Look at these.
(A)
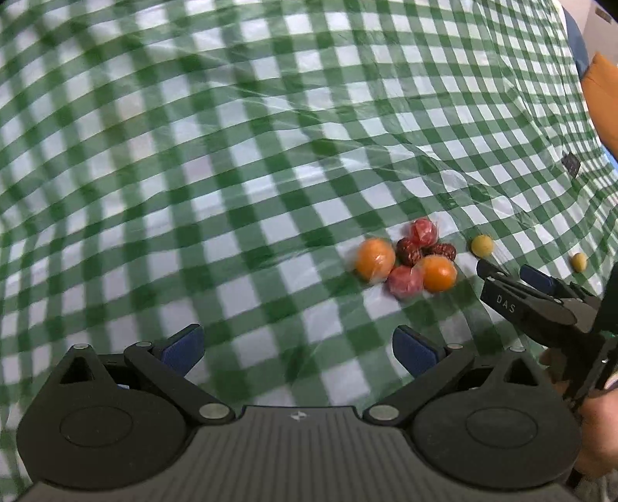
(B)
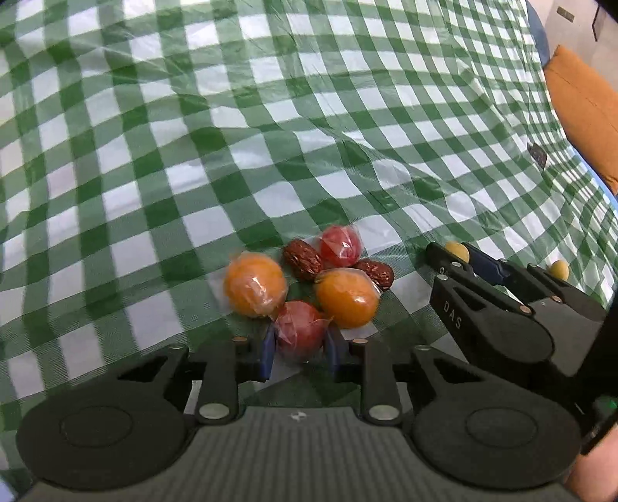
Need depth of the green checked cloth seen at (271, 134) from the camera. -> roughly 26.2 centimeters
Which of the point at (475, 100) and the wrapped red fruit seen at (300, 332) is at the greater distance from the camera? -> the point at (475, 100)
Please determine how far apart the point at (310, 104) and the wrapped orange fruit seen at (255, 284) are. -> roughly 23.1 centimeters
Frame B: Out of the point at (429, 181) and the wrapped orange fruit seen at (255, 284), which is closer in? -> the wrapped orange fruit seen at (255, 284)
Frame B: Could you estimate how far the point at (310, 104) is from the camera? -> roughly 29.5 centimeters
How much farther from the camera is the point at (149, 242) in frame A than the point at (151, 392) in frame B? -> 21.6 centimeters
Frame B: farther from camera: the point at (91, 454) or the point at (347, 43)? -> the point at (347, 43)
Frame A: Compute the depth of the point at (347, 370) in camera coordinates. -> roughly 22.2 centimeters
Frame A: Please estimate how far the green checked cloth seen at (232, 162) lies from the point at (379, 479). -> roughly 35.0 centimeters
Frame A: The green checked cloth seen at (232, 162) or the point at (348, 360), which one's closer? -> the point at (348, 360)
